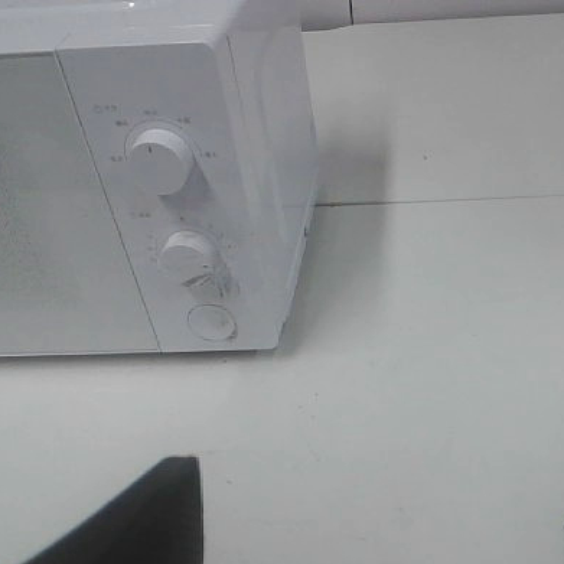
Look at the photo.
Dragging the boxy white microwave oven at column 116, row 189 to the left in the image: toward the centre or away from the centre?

away from the centre

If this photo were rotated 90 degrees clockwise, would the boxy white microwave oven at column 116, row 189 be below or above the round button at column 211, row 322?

above

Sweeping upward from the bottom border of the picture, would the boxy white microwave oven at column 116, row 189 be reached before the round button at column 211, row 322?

no

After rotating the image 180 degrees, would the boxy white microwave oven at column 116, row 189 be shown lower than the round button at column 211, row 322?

yes

